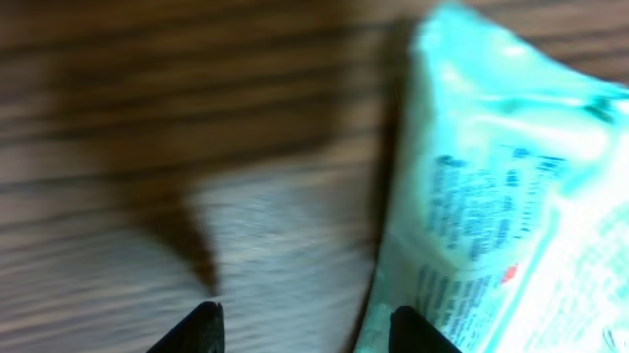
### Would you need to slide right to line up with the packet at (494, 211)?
yes

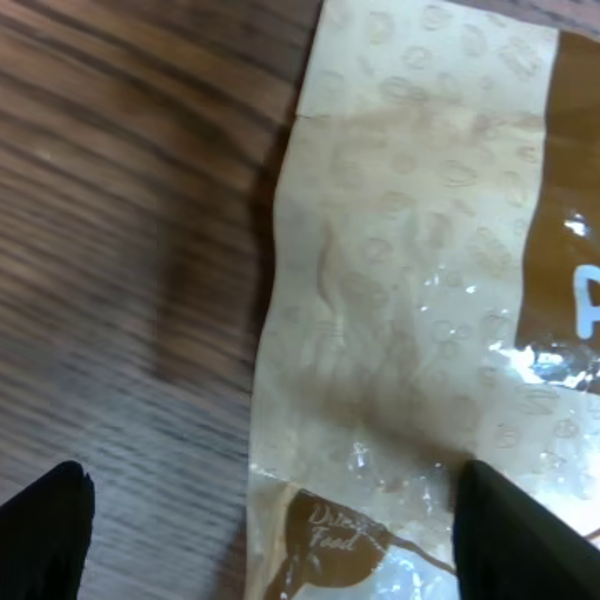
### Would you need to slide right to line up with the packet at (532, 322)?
yes

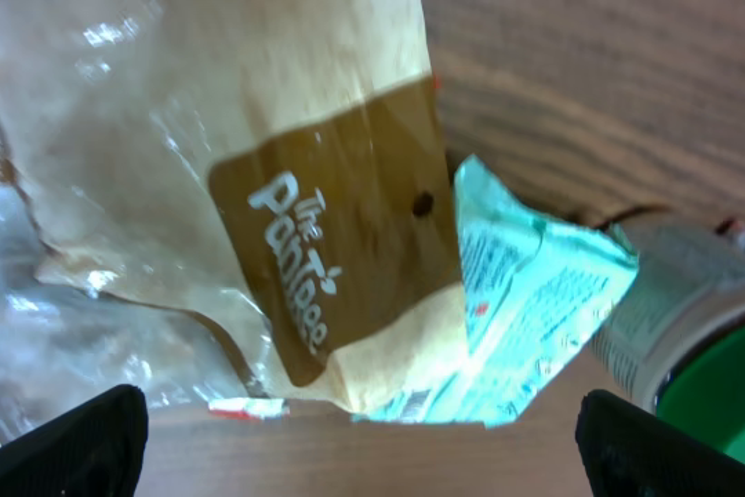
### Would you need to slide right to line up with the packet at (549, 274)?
yes

